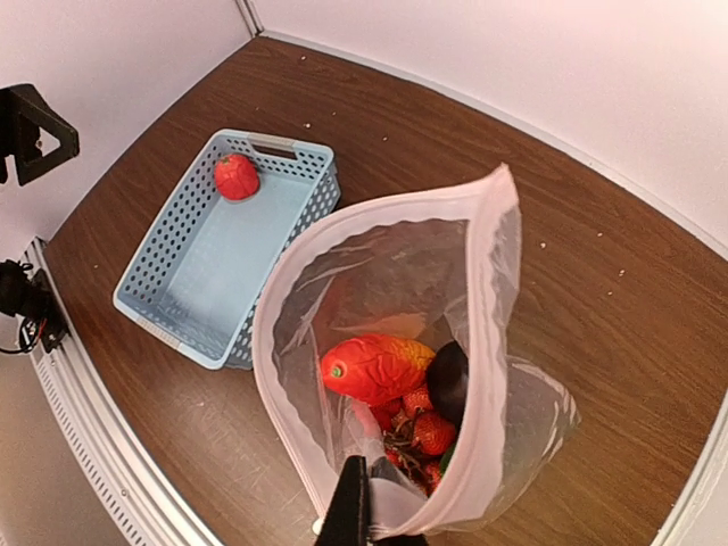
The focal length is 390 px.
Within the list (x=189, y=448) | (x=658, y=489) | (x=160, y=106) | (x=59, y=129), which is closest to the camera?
(x=59, y=129)

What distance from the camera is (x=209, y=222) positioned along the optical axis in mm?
552

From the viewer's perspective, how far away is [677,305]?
1.275 feet

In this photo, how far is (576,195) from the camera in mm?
475

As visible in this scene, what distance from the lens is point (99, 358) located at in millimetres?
493

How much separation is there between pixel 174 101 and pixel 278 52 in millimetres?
270

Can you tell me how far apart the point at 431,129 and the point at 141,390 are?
575 millimetres

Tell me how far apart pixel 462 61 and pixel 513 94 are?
0.095 meters

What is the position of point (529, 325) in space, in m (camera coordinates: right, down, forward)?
(0.185, 0.064, 0.418)

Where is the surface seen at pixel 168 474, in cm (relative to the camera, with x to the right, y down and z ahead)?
(-26.1, 26.5, 40.6)

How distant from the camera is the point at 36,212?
0.615 m

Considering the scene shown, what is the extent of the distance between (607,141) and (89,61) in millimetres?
935

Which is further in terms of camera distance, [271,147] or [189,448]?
[271,147]

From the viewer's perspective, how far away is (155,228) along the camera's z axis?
469 millimetres

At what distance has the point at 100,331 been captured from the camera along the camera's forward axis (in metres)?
0.512

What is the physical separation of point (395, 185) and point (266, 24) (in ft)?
1.941

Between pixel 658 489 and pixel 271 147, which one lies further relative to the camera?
pixel 271 147

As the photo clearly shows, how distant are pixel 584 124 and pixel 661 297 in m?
0.263

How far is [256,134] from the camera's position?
1.633 feet

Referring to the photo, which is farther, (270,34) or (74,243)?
(270,34)

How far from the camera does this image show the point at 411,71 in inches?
24.49

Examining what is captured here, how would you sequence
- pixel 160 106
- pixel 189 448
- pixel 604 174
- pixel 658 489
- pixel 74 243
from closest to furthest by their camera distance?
pixel 658 489 < pixel 189 448 < pixel 604 174 < pixel 74 243 < pixel 160 106

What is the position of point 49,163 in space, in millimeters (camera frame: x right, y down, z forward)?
(-192, -64, 170)
